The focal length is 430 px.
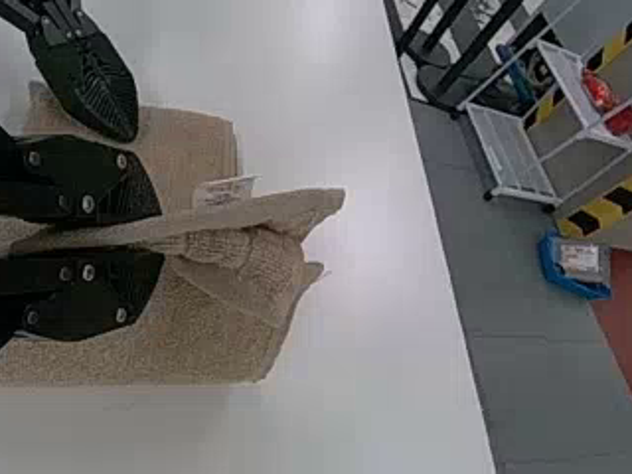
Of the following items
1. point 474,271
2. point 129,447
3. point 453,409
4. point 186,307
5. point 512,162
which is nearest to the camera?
point 129,447

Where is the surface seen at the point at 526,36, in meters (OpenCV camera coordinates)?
(1.203, -1.149, 2.457)

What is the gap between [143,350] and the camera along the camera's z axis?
28.3 cm

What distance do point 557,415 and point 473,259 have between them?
61.4cm

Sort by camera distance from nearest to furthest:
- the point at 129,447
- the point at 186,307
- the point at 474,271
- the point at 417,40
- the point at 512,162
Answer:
the point at 129,447
the point at 186,307
the point at 474,271
the point at 512,162
the point at 417,40

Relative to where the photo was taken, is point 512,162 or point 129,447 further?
point 512,162

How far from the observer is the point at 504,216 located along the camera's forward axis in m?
1.957

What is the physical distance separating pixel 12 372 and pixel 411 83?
2239mm

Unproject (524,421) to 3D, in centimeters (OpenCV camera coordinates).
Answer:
(68.7, 61.0, 142.2)

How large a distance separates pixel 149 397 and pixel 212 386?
42mm

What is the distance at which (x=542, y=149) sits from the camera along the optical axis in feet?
7.323

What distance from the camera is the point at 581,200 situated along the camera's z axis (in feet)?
6.534

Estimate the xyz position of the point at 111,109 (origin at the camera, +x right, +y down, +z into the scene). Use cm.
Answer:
(-16.3, -10.2, 33.6)

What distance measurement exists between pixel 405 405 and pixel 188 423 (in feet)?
0.575

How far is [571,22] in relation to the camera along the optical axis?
2.152 m

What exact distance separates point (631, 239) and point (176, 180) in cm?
247.5

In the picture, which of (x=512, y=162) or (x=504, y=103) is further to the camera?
(x=504, y=103)

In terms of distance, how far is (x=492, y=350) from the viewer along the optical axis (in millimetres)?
1514

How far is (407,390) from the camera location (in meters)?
0.363

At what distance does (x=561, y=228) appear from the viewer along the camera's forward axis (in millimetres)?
2078

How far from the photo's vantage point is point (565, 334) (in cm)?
173.8

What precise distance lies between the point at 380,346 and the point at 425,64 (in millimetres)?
2276

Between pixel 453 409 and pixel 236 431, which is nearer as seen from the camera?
pixel 236 431
